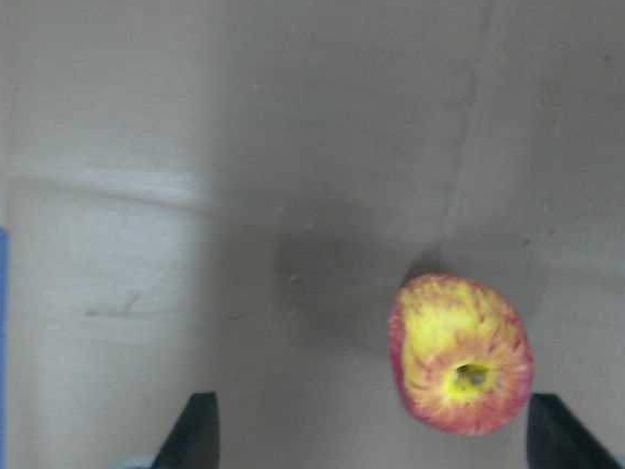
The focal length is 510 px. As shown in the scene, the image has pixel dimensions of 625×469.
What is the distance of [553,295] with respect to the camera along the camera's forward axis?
0.287 meters

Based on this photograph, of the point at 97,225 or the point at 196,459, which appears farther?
the point at 97,225

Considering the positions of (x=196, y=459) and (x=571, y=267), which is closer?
(x=196, y=459)

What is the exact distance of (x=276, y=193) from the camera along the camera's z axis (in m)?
0.278

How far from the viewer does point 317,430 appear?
306mm

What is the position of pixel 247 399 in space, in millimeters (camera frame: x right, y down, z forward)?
(-39, 98, 303)

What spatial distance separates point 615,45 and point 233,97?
0.198 meters

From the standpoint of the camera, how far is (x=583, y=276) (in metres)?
0.284

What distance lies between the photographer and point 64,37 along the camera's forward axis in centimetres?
26.3

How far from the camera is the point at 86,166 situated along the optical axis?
10.90 inches

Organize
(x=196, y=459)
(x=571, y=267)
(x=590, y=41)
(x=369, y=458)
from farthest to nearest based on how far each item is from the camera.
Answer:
(x=369, y=458), (x=571, y=267), (x=590, y=41), (x=196, y=459)

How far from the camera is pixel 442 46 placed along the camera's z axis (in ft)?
0.852

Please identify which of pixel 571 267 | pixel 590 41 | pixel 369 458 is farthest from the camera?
pixel 369 458

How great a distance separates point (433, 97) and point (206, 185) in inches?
5.07

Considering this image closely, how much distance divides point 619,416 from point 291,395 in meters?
0.199

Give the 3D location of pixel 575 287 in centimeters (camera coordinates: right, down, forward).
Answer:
(14.9, 3.0, 28.5)

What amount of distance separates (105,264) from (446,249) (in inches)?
7.50

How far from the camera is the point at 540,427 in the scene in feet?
0.415

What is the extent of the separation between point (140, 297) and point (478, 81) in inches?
8.60

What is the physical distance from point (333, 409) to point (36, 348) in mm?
177

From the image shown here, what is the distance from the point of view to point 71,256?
28.7cm

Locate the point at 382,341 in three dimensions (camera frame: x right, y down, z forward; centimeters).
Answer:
(4.0, 6.2, 29.4)

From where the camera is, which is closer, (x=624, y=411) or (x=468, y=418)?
(x=468, y=418)
